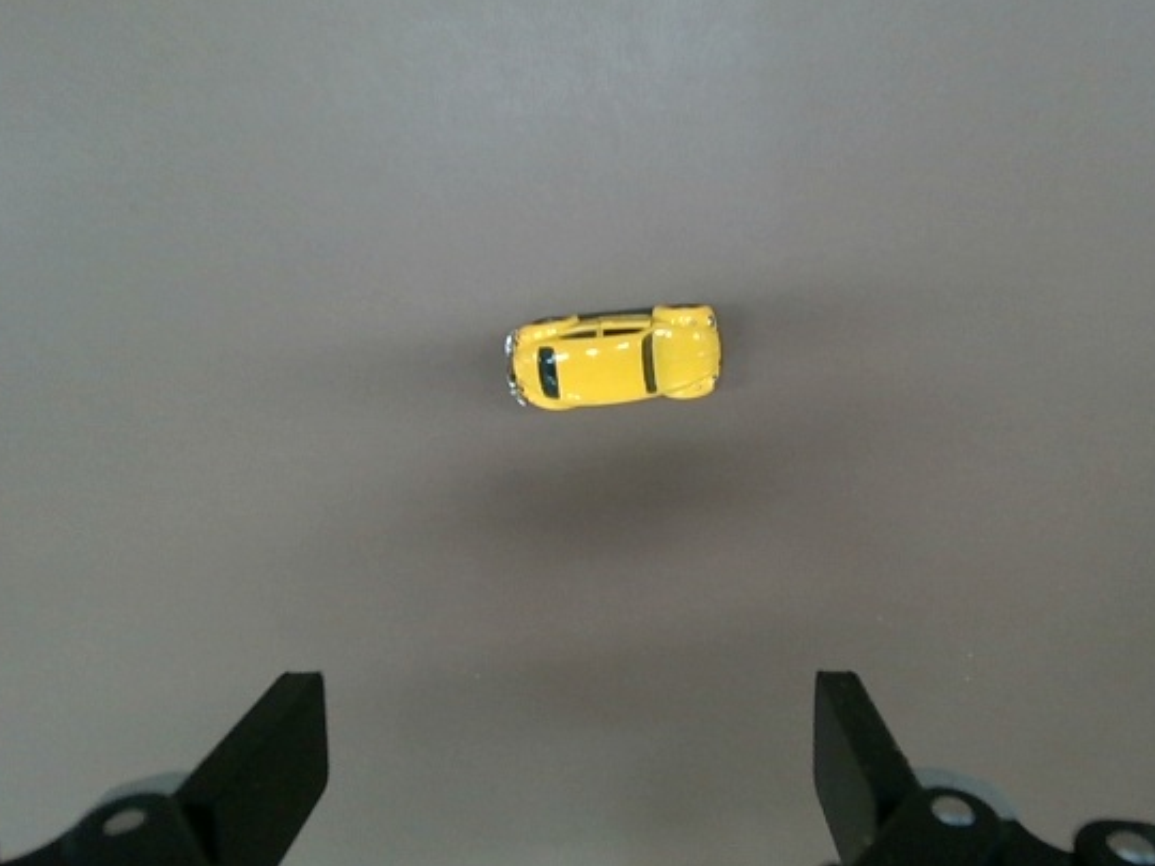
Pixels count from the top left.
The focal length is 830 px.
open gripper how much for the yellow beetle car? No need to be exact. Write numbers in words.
Five centimetres

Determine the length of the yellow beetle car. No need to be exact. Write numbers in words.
Eleven centimetres

